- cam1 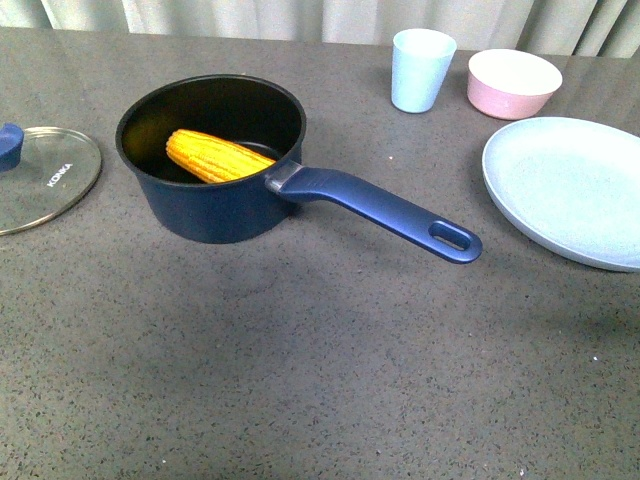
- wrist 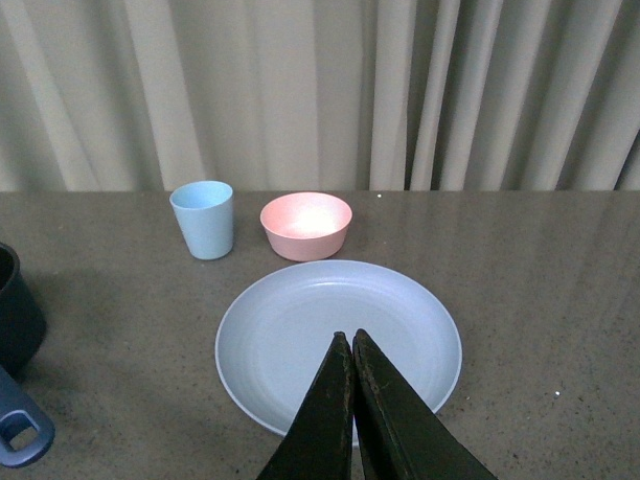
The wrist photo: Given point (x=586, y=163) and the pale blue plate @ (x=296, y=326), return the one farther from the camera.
Point (x=586, y=163).
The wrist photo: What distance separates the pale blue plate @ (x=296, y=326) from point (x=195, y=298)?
About 13.3 centimeters.
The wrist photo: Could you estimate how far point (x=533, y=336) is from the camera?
About 42.8 centimeters.
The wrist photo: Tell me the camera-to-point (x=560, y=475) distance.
About 30.6 centimeters.
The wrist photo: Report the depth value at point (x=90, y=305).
About 47.2 centimeters.
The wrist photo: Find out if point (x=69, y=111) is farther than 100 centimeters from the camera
No.
